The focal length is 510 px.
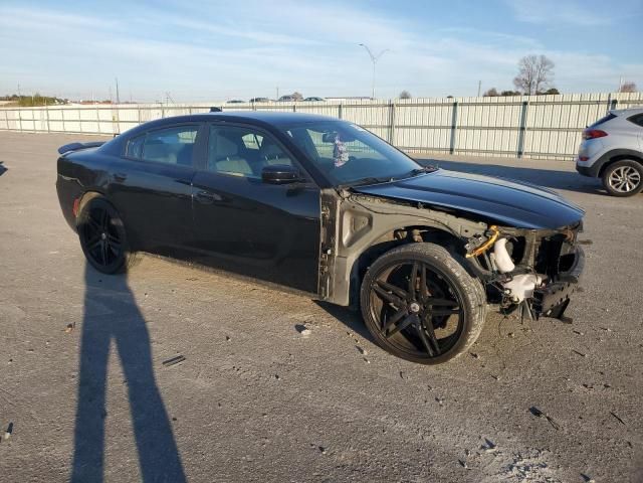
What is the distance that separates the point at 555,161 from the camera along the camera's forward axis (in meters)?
18.6

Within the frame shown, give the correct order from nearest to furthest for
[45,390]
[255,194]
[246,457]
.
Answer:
[246,457]
[45,390]
[255,194]

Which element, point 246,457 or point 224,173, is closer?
point 246,457

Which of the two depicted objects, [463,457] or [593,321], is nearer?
[463,457]

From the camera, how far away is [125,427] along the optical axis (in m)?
2.74

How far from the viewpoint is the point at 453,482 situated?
92.8 inches

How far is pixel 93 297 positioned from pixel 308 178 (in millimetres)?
2393

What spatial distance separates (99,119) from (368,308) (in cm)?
3679

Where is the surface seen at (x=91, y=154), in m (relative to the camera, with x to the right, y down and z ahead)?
(-2.39, -0.90, 5.31)

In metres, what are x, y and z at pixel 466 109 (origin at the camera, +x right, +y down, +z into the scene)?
(5.95, -5.41, 20.91)

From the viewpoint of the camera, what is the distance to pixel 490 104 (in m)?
20.3

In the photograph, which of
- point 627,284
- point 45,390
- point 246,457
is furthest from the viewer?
point 627,284

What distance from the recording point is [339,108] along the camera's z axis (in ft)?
79.0

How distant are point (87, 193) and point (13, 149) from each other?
21.3 m

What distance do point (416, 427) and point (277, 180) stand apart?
1.90 meters

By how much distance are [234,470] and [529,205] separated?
2.54m

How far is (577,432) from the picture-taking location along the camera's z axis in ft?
8.93

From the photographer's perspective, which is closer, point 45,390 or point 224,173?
point 45,390

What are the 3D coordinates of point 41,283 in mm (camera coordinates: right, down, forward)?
(-2764, 412, 5043)

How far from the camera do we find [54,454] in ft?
8.28

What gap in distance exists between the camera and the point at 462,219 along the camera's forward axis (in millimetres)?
3314

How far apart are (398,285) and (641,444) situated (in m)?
1.65

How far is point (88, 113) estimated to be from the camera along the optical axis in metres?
36.5
